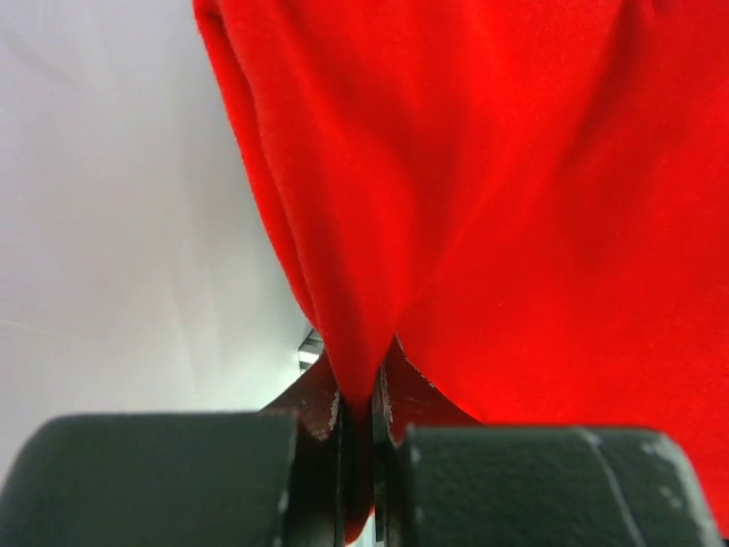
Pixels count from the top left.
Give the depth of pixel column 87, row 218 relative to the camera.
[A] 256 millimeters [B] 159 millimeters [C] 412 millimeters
[B]
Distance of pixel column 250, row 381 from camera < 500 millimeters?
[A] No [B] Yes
[B]
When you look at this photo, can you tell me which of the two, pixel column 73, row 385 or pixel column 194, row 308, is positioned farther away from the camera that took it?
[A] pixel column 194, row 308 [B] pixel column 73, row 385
[A]
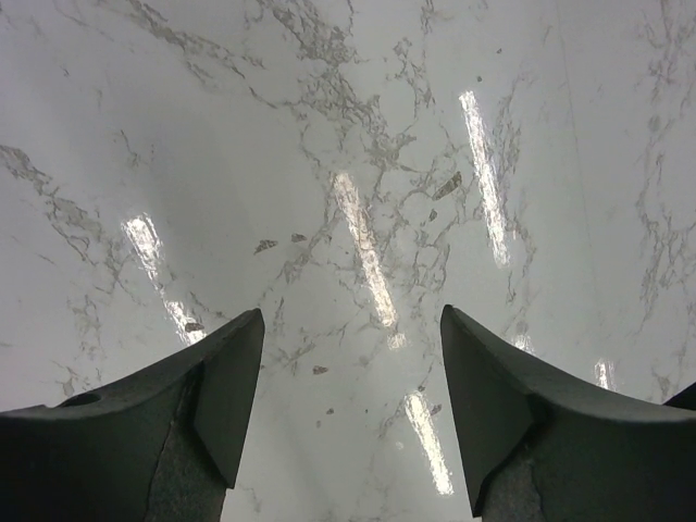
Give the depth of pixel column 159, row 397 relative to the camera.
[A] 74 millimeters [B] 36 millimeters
[A]
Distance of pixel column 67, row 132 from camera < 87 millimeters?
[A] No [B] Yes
[A]
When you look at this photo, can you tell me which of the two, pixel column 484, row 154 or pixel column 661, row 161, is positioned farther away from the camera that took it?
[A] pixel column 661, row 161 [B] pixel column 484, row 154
[A]
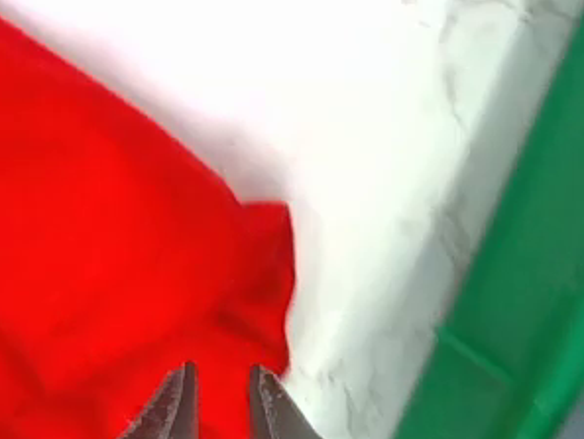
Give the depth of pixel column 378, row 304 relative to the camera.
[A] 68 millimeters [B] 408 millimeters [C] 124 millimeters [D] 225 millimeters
[D]
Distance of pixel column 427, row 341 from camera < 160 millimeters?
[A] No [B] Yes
[A]
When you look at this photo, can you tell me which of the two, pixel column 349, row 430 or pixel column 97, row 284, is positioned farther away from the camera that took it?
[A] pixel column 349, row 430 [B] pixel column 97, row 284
[A]
